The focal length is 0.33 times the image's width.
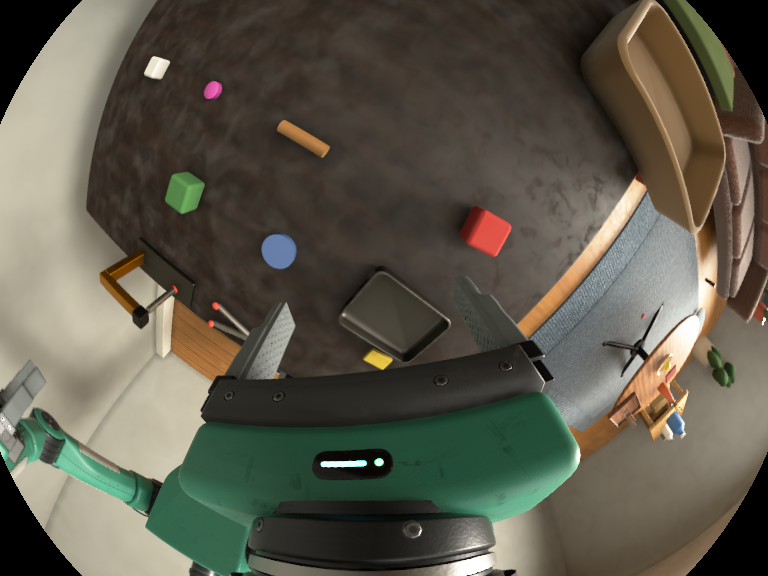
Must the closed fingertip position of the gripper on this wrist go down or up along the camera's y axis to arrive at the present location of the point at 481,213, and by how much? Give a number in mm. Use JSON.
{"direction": "up", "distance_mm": 91}

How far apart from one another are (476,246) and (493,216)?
3.9 cm

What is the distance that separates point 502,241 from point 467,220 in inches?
1.92

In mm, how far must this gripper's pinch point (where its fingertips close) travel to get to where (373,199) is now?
164

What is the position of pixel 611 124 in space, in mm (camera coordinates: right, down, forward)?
(336, -242, 204)

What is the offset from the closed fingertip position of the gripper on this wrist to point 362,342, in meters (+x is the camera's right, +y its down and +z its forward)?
(-0.024, 0.074, 0.216)

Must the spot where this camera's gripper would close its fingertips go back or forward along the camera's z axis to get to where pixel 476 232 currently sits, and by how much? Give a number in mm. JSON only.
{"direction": "forward", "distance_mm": 95}

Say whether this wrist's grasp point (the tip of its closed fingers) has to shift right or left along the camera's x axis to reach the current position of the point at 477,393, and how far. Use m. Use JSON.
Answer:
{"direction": "right", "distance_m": 0.035}

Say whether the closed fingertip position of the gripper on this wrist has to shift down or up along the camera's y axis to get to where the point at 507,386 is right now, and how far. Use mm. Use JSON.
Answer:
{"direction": "down", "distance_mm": 18}

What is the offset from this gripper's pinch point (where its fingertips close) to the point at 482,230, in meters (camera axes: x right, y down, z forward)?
(0.118, -0.073, 0.094)

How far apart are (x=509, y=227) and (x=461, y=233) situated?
59 millimetres

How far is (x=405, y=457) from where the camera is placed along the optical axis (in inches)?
1.88

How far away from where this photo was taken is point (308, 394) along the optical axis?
2.76 inches

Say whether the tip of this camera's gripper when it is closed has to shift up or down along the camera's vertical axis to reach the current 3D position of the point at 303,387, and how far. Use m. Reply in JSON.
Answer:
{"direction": "down", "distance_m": 0.022}

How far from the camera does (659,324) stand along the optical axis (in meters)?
1.34

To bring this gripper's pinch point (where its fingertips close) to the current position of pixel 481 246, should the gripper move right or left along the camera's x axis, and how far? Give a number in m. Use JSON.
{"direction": "right", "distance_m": 0.119}

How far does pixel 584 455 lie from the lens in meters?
2.67

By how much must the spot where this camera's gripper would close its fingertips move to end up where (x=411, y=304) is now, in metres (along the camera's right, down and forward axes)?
(0.047, 0.013, 0.179)

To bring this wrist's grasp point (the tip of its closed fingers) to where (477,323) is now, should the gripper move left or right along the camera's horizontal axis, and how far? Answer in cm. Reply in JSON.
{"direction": "right", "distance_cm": 5.6}

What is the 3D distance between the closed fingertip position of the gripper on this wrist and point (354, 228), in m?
0.16
